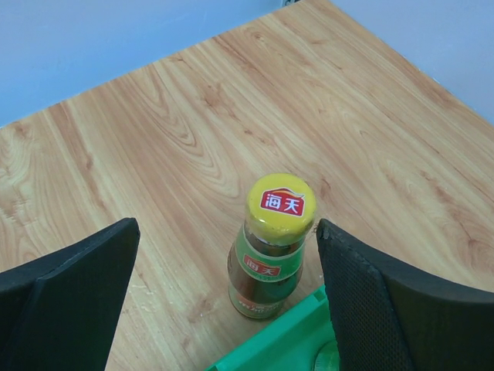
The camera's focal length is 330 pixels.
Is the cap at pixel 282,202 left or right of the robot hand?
right
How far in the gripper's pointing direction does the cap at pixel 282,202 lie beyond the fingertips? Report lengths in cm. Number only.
1
